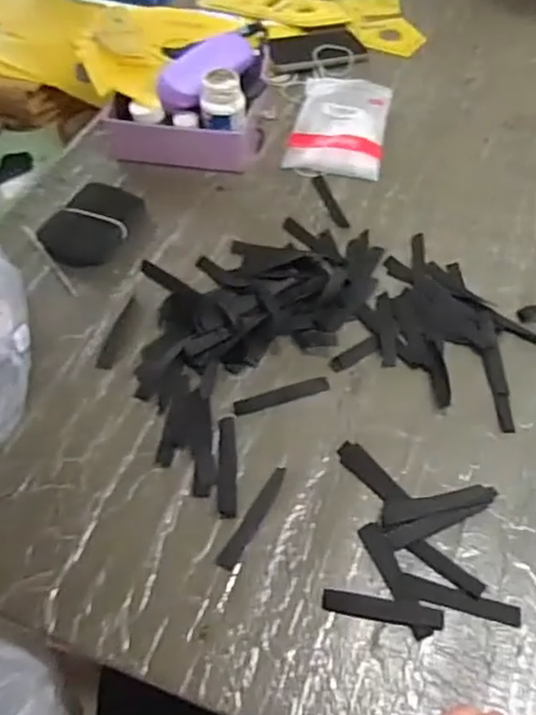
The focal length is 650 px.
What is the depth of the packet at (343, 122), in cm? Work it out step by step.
Opposite edges: (343, 78), (326, 176)
Physical size ≈ 13.0 cm
Size in pixels = sqrt((343 - 326)^2 + (176 - 78)^2) = 99 px
Depth = focal length * physical size / size in pixels = 650 * 13.0 / 99 = 85.4 cm
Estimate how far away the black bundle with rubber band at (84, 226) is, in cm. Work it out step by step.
Opposite edges: (55, 263), (132, 194)
Physical size ≈ 11.6 cm
Size in pixels = sqrt((132 - 55)^2 + (263 - 194)^2) = 103 px
Depth = focal length * physical size / size in pixels = 650 * 11.6 / 103 = 73.2 cm
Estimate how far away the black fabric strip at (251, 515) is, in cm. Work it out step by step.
Opposite edges: (283, 468), (222, 570)
Physical size ≈ 9.9 cm
Size in pixels = sqrt((283 - 222)^2 + (570 - 468)^2) = 119 px
Depth = focal length * physical size / size in pixels = 650 * 9.9 / 119 = 54.1 cm
